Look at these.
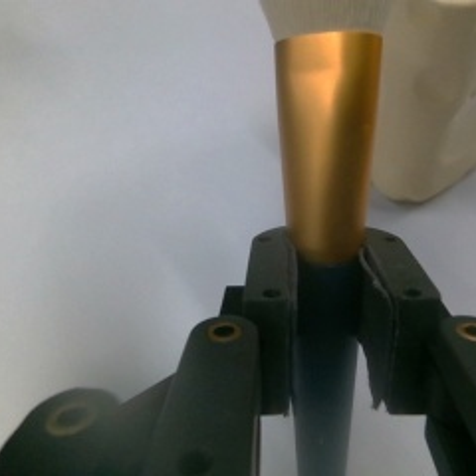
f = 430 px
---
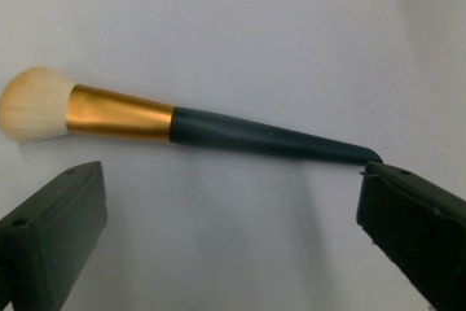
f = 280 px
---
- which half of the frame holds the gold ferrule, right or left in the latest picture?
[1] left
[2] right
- [1] left
